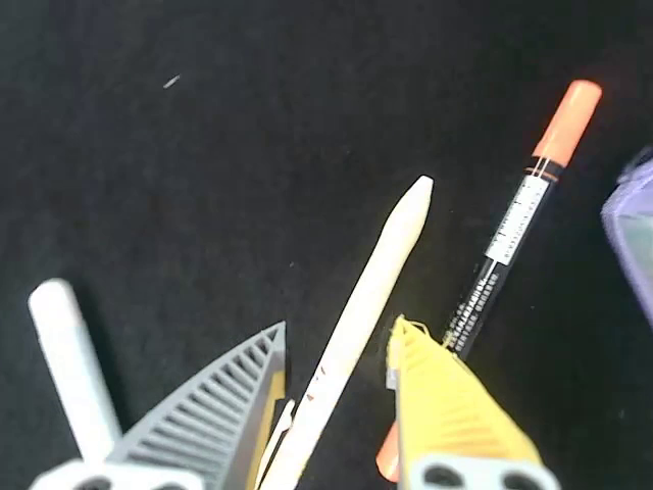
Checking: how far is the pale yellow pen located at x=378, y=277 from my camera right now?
0.145 meters.
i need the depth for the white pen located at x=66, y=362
0.149 meters.
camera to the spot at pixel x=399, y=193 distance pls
0.148 meters.
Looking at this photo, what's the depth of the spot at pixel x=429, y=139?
0.145 meters.
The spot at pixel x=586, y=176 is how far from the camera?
0.148 meters.
